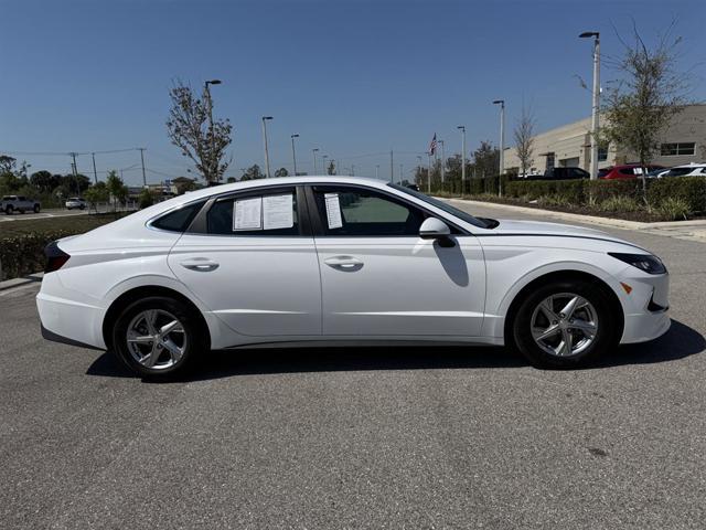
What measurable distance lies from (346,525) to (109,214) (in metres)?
39.8

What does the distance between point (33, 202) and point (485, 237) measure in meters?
58.2

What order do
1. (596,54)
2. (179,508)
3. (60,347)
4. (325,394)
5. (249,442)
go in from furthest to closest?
(596,54) > (60,347) > (325,394) > (249,442) > (179,508)

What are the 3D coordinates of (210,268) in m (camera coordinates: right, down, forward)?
(-1.08, 0.03, 3.95)

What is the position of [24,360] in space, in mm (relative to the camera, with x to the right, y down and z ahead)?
(-3079, 895, 4879)

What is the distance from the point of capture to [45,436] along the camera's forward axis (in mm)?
3334

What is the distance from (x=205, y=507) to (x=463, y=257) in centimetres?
239

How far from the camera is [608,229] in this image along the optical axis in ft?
47.6

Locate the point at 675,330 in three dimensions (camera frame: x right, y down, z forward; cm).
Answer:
(300, 61, 483)

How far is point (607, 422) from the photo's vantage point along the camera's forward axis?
3.17 m

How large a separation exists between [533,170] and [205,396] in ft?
228

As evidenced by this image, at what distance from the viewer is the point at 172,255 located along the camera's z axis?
3977 mm

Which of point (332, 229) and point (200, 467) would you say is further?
point (332, 229)

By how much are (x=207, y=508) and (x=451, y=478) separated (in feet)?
4.02

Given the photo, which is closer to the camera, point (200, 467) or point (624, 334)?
point (200, 467)

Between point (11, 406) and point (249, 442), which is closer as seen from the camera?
point (249, 442)

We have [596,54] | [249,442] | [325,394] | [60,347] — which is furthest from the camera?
[596,54]

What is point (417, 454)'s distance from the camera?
292 cm

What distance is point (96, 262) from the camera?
4020mm

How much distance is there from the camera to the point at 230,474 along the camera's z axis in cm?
282

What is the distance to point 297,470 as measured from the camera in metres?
2.82

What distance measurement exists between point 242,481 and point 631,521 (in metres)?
1.87

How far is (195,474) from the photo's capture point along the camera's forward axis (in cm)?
283
